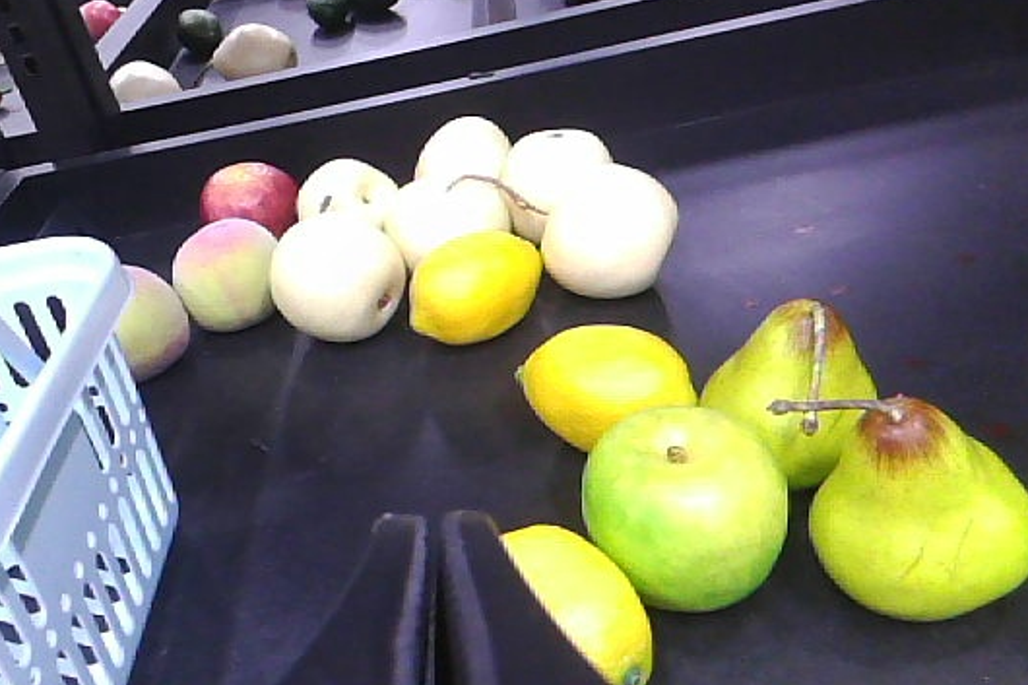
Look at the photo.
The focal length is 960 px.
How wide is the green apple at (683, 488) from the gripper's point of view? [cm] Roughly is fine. 8 centimetres
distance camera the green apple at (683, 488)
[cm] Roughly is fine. 36 centimetres
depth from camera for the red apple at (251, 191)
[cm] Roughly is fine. 71 centimetres
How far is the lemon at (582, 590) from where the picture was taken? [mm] 353 millimetres
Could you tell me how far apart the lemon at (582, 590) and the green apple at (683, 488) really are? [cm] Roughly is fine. 5 centimetres
